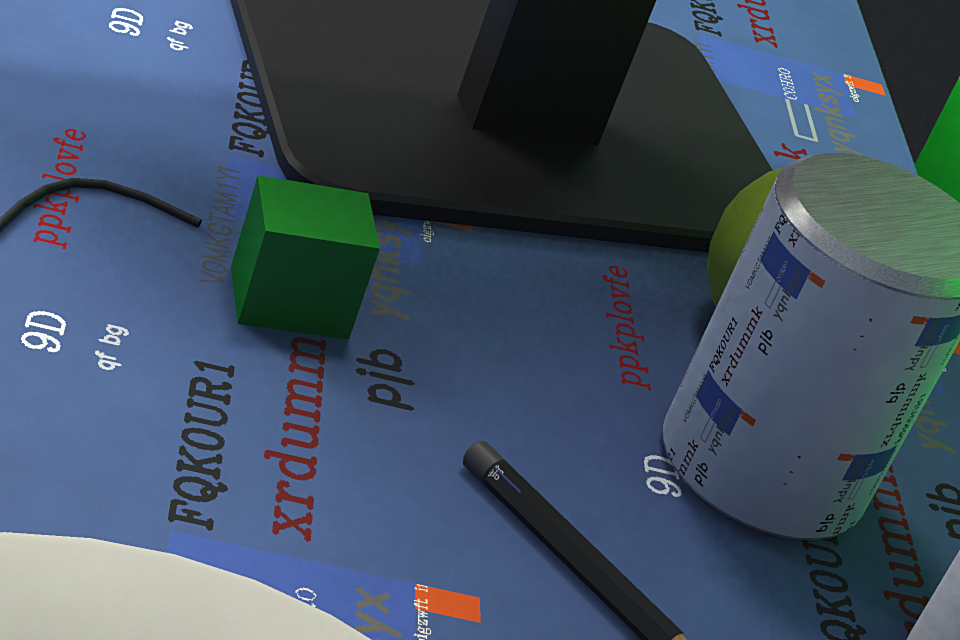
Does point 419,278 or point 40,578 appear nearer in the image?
point 40,578

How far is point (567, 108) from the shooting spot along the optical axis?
81.6cm

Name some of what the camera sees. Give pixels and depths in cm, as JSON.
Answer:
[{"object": "block", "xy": [304, 258], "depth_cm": 66.9}]

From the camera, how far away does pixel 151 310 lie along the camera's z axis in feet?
2.208

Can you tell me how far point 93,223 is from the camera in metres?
0.701

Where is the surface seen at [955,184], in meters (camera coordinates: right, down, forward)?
(0.410, -0.117, 1.775)

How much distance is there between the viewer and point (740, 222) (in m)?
0.733

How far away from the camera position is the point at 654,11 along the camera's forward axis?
0.973m

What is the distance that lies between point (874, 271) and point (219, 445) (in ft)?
0.672

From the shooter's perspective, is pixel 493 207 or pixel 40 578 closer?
pixel 40 578

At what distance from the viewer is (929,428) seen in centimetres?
75.9

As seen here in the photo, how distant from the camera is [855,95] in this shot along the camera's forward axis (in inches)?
38.06

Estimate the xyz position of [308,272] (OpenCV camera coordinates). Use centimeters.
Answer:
(-5.6, -1.6, 67.3)

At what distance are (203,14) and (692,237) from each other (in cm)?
21.9

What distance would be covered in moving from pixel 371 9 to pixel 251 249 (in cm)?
21.9

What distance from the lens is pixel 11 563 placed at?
0.539 m

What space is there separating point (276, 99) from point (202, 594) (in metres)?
0.280

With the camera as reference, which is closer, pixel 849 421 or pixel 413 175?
pixel 849 421
